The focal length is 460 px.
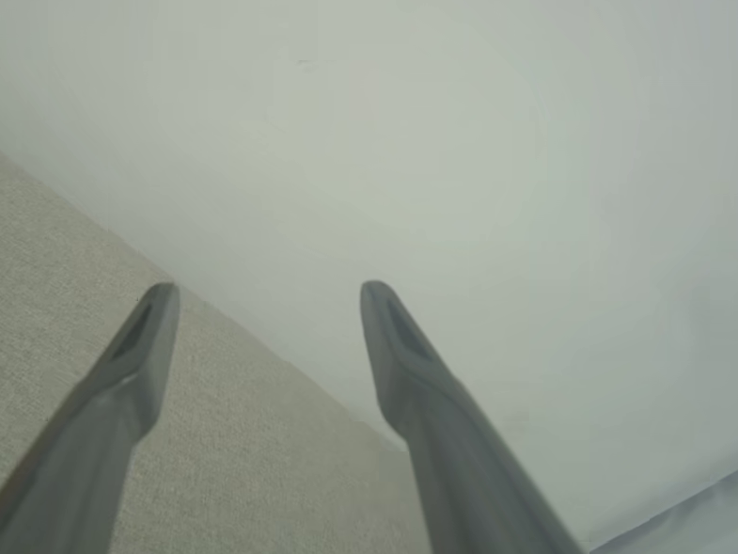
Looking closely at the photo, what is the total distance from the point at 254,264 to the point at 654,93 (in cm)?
58.7

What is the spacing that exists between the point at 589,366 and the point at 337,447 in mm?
585

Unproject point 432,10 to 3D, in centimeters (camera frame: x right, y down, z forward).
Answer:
(7.4, -31.3, 54.7)

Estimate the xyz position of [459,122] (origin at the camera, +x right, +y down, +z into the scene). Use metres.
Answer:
(0.114, -0.200, 0.617)

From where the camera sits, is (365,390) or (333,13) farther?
(365,390)

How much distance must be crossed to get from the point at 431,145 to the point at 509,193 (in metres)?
0.14

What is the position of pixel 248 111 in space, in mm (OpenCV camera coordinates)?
(-147, -204, 542)

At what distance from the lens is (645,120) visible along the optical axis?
2.228 feet

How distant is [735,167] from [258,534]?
0.83 m

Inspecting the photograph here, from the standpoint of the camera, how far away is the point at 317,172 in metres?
0.60

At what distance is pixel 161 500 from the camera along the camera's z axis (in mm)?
248

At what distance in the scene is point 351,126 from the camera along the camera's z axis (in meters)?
0.58

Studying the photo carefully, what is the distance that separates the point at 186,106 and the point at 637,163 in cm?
62.5

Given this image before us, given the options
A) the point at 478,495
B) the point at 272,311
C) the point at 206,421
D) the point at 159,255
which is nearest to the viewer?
the point at 478,495

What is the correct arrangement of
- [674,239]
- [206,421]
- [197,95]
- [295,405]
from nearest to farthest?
[206,421]
[295,405]
[197,95]
[674,239]

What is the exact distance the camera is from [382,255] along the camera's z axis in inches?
26.77

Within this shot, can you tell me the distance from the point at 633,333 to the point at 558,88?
46.2cm

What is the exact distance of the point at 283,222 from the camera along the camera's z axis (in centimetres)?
61.9

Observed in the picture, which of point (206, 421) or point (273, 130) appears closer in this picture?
point (206, 421)

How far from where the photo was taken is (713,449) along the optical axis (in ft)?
3.55

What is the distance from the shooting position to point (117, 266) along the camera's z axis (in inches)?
14.83

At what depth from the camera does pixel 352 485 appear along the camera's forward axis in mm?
439

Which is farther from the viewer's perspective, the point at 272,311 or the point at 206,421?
the point at 272,311
